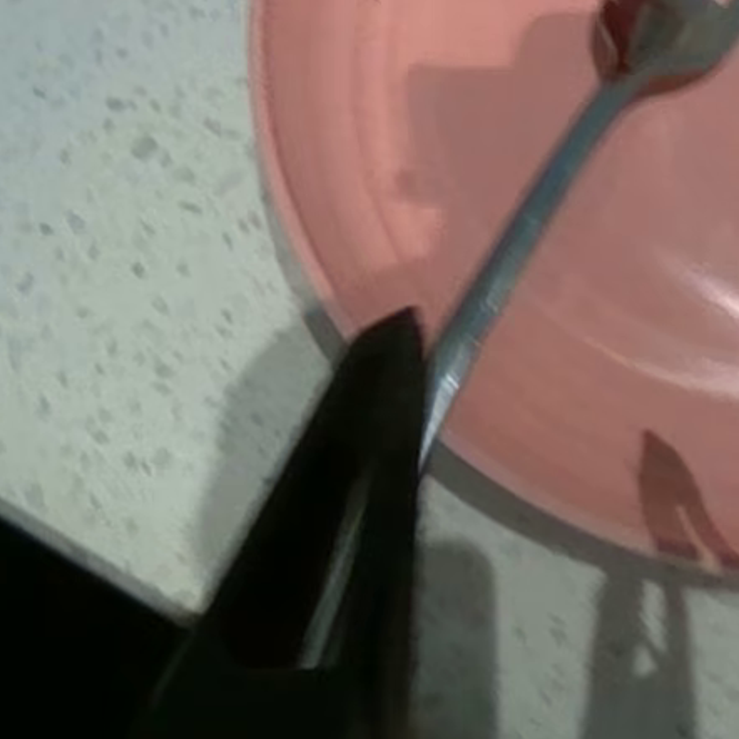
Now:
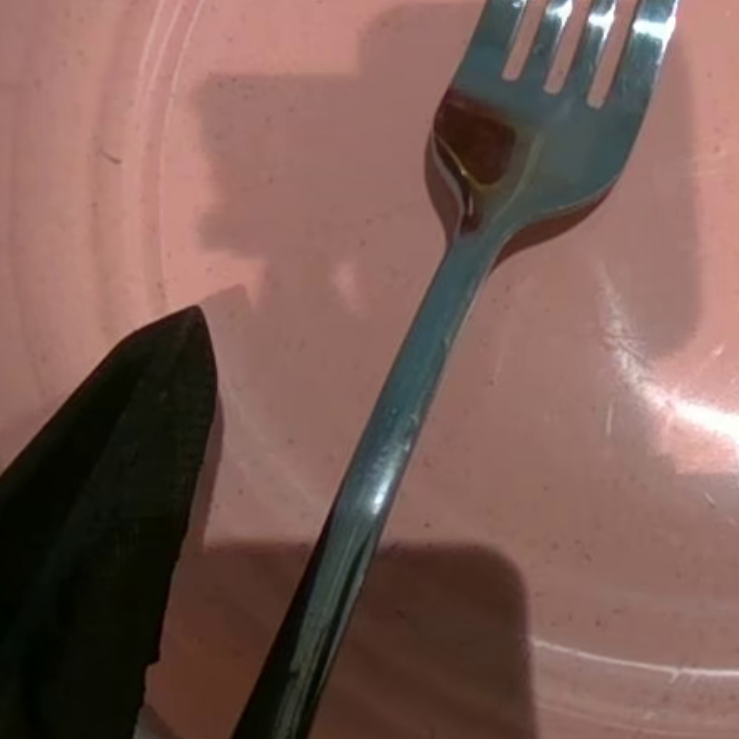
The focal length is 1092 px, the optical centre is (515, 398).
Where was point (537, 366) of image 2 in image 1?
[647, 184]
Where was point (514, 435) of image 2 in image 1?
[623, 229]
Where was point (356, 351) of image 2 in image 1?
[522, 156]
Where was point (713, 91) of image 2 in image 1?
out of view
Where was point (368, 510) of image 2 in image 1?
[514, 263]
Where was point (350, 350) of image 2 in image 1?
[517, 154]
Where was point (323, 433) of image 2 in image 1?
[490, 208]
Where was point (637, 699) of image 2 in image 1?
[680, 416]
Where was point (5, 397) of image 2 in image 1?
[289, 141]
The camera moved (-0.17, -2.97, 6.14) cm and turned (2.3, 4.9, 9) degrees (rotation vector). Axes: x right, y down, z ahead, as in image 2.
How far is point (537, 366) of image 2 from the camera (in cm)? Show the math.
Same point in image 1: (647, 184)
Lens distortion: small
With the camera's turn undone = (647, 184) rotated by (-2.3, -4.9, -9) degrees = (522, 220)
Disparity in y = 220 - 366 = -146 px
Pixels from centre = 220 - 398 = -178 px
Depth = (focal length * move down - pixels from centre * move ahead) / disparity = (1092 * (-2.97) - (-178) * 6.14) / (-146) = (-3243.24 - (-1092.92)) / (-146) = -2150.32 / (-146) = 14.7 cm
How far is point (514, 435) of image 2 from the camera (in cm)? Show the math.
Same point in image 1: (623, 229)
Lens distortion: small
With the camera's turn undone = (623, 229) rotated by (-2.3, -4.9, -9) degrees = (505, 267)
Disparity in y = 267 - 435 = -168 px
Pixels from centre = 267 - 398 = -131 px
Depth = (focal length * move down - pixels from centre * move ahead) / disparity = (1092 * (-2.97) - (-131) * 6.14) / (-168) = (-3243.24 - (-804.34)) / (-168) = -2438.9 / (-168) = 14.5 cm
